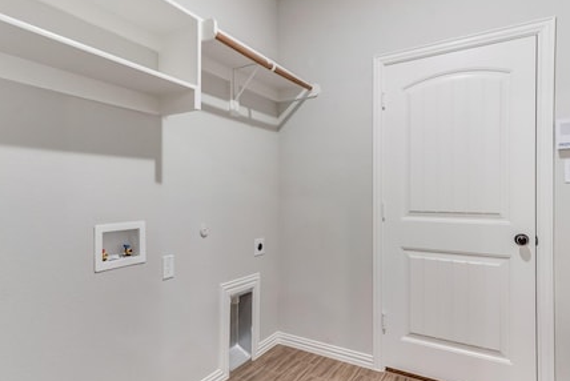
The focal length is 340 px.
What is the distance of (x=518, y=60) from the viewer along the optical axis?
1.88 metres

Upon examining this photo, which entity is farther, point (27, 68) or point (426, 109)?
point (426, 109)

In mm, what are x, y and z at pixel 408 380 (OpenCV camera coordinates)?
(774, 1199, 2139)

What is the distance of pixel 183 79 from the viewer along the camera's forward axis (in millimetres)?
1562

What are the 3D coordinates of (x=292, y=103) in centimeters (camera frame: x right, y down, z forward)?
(5, -67, 259)

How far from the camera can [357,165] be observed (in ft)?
7.70

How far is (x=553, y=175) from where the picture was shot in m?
1.79

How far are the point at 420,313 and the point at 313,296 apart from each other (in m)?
0.74

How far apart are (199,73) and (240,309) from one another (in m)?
1.62

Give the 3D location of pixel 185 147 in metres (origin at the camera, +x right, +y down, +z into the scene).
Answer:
(-0.56, -0.24, 1.86)

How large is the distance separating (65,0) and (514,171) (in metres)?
2.28

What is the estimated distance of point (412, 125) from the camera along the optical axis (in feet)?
7.11

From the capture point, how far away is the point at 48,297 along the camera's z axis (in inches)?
49.8

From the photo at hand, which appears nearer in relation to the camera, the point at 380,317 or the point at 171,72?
the point at 171,72

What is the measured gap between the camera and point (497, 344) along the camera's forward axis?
6.32 ft

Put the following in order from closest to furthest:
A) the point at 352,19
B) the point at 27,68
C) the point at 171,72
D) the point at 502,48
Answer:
1. the point at 27,68
2. the point at 171,72
3. the point at 502,48
4. the point at 352,19

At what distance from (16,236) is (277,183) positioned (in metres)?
1.75

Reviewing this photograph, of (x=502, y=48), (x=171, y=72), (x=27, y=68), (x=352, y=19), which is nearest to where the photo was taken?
(x=27, y=68)

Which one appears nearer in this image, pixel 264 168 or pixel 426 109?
pixel 426 109

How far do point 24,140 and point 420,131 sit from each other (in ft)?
6.69

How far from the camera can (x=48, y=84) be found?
4.06ft

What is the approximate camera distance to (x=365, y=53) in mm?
2324

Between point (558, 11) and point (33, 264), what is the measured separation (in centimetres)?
270
